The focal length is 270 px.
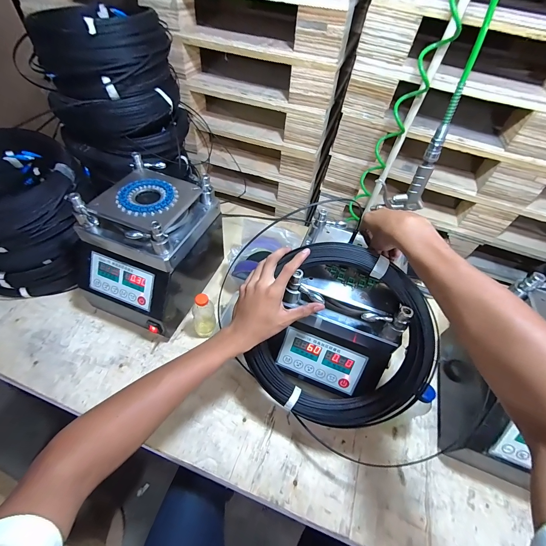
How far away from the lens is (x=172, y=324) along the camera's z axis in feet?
2.244

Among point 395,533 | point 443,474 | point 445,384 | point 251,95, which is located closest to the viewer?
point 395,533

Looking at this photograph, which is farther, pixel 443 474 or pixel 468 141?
pixel 468 141

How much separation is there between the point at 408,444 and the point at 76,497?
0.576 meters

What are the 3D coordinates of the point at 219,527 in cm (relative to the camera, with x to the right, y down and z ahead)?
(-11.4, 54.2, 58.6)

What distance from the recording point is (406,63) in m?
0.668

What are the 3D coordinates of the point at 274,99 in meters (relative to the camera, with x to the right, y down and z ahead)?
(0.004, -0.522, 0.829)

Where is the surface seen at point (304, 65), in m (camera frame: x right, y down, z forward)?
(0.086, -0.559, 0.742)

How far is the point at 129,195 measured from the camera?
1.859ft

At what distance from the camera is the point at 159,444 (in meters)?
0.530

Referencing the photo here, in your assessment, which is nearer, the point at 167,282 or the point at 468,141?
the point at 167,282

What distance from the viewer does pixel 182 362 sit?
39.4 centimetres

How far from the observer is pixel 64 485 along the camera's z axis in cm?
27.5

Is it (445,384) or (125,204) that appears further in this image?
(445,384)

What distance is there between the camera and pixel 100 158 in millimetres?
779

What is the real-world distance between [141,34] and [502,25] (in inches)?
30.88

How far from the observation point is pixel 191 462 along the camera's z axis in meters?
0.519

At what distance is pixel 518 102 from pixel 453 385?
66.4cm

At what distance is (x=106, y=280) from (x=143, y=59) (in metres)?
0.532

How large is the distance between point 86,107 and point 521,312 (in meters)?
0.921

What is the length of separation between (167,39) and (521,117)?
924mm

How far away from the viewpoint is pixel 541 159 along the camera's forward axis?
0.704m

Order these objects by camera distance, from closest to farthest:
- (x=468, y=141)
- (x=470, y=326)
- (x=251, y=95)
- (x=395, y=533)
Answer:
(x=470, y=326) → (x=395, y=533) → (x=468, y=141) → (x=251, y=95)
